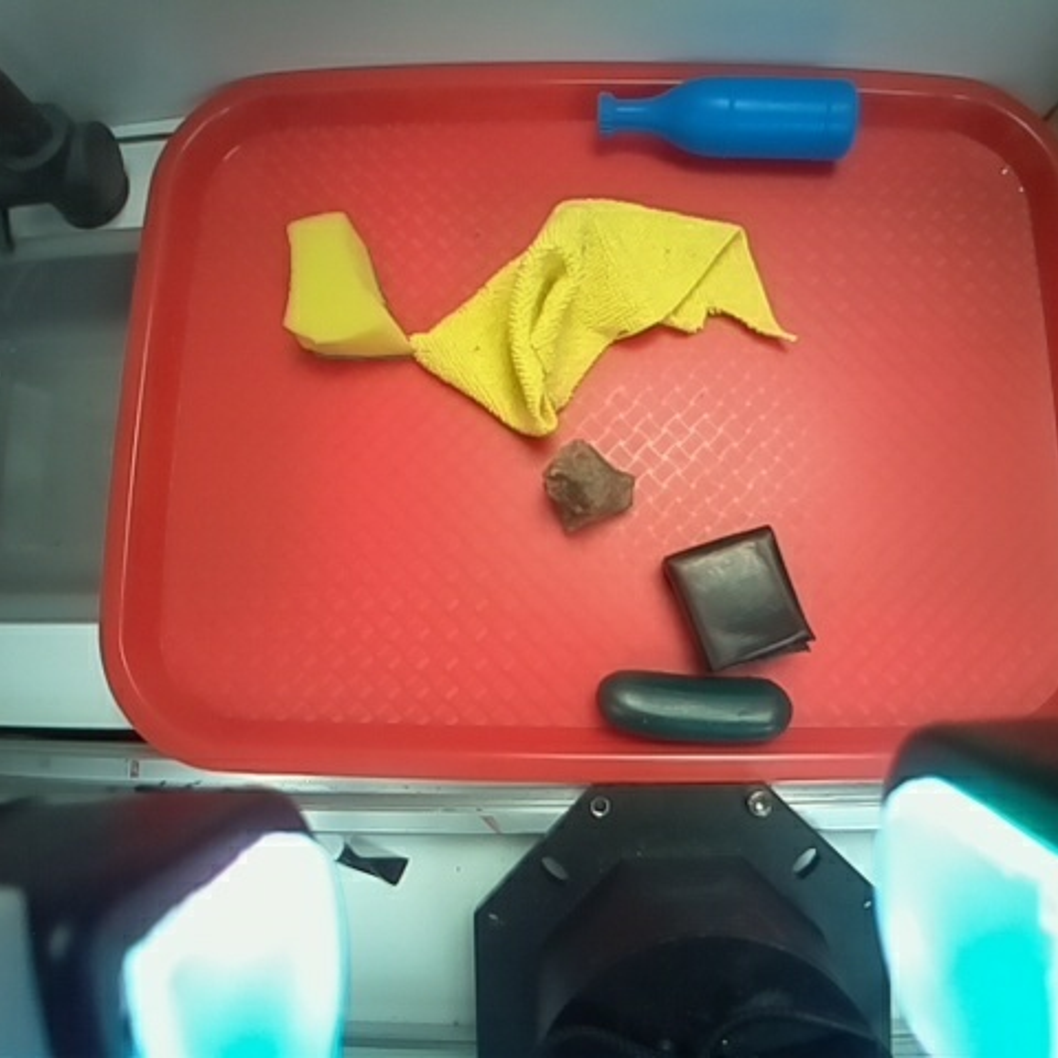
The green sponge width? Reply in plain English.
Approximately 4.6 cm.
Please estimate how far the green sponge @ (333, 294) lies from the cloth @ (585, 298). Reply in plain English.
Roughly 11.6 cm in a straight line.
